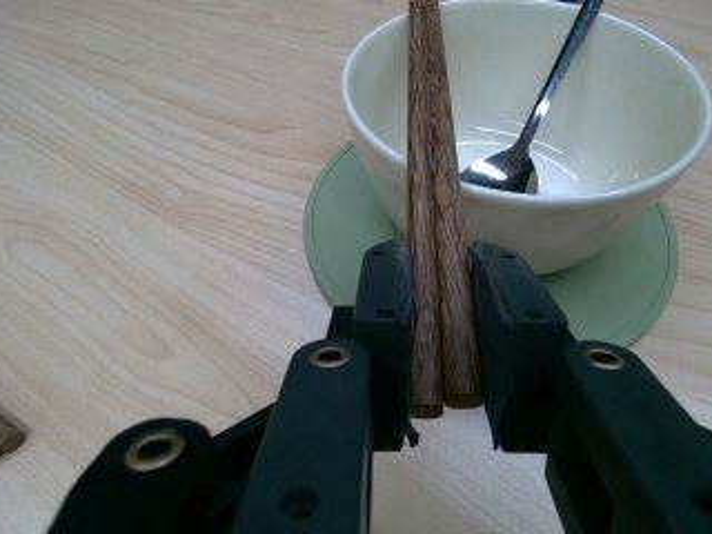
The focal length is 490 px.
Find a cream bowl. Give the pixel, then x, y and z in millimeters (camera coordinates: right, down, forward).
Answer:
(617, 110), at (106, -64, 186)

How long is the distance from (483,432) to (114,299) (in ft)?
0.498

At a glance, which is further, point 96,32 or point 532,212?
point 96,32

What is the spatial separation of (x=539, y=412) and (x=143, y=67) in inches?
12.90

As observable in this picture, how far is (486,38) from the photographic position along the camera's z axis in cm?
20.1

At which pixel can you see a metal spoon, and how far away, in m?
(535,110), 0.187 m

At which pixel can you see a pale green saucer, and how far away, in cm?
[341, 223], 21.3 cm

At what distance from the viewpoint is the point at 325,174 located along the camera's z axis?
0.767ft

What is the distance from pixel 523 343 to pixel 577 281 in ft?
0.421

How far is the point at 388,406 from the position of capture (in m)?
0.077

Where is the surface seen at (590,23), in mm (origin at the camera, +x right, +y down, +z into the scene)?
(92, -96, 182)

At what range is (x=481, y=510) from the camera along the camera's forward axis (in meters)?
0.141

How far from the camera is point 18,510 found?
6.10 inches

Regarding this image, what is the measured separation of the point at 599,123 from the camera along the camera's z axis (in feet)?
0.641

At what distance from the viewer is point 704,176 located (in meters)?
0.220

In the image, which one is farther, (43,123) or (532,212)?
(43,123)

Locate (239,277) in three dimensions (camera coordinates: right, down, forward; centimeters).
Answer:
(-4.7, 0.4, 20.4)

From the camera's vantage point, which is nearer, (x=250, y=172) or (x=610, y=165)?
(x=610, y=165)

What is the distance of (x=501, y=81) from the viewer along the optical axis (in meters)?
0.209
